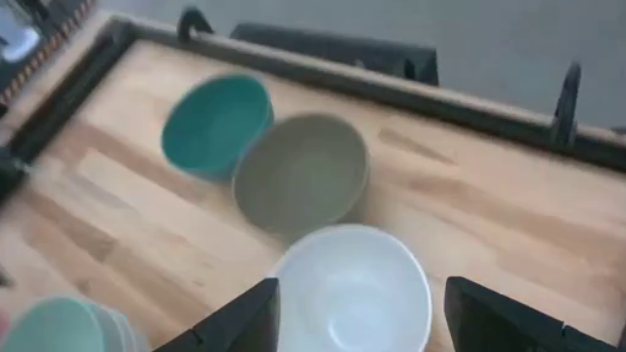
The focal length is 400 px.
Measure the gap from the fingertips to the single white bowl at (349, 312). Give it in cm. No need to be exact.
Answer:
30
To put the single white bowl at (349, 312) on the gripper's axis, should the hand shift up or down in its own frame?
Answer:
down
